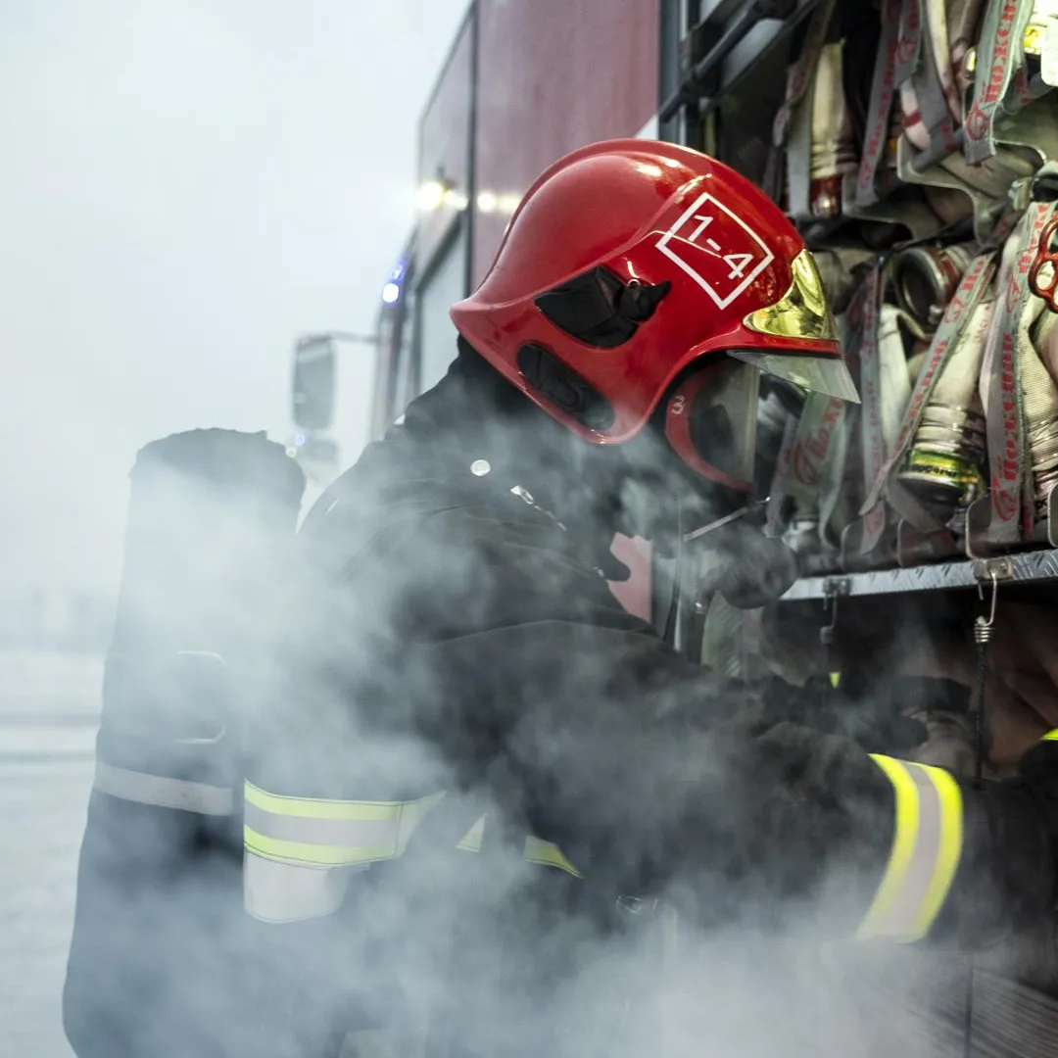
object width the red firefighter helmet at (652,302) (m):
0.3
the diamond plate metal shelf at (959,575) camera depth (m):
1.5
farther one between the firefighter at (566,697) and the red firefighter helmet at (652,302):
red firefighter helmet
